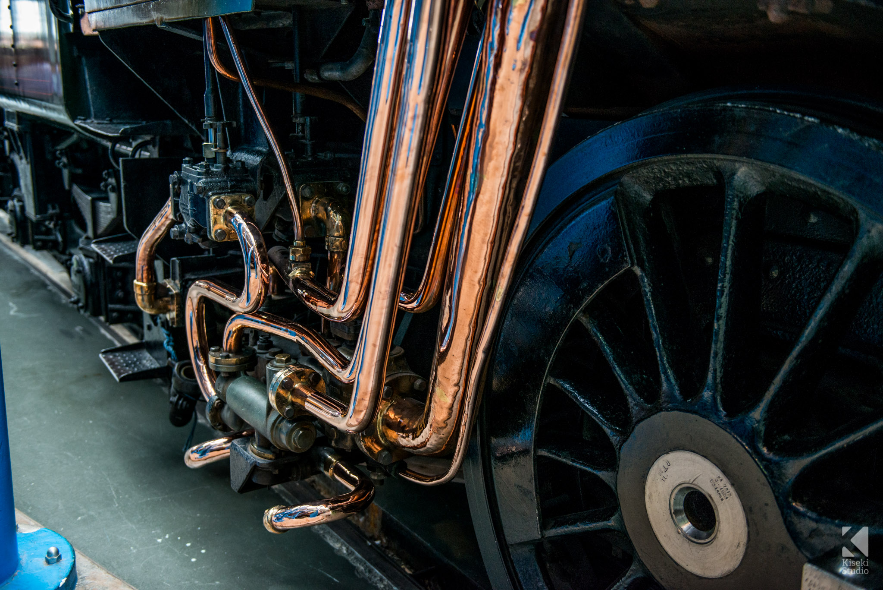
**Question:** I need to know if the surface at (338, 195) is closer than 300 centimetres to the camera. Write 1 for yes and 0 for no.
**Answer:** 1

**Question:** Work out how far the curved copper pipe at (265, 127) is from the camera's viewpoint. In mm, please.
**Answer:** 1819 millimetres

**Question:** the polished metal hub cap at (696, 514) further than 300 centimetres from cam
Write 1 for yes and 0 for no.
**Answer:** 0

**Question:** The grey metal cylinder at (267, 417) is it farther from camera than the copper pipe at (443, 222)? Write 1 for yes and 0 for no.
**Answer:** 1

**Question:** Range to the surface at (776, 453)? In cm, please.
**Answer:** 127 centimetres

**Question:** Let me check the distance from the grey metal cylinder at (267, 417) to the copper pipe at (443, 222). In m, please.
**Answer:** 0.61 metres

